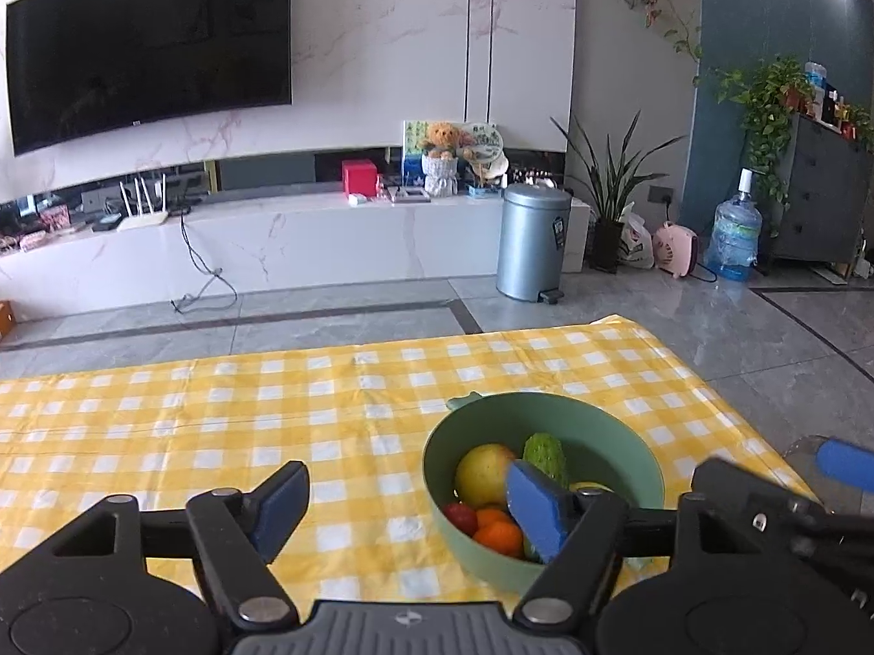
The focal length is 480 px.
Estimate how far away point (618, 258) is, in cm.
208.6
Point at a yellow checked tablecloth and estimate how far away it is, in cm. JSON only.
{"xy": [145, 427], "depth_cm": 50.4}
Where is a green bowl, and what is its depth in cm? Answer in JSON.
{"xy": [540, 405], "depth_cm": 44.2}
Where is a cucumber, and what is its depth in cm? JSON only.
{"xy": [543, 449], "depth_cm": 38.6}
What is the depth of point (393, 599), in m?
0.342
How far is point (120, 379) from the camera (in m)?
0.583
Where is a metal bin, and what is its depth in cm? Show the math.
Position in the image: (534, 239)
Edges: (499, 237), (567, 243)
Apparent span = sqrt((567 - 499)**2 + (243 - 237)**2) = 68 px
Actual span ~ 25.1 cm
Distance = focal length * actual span / apparent span = 480 * 25.1 / 68 = 177.2 cm
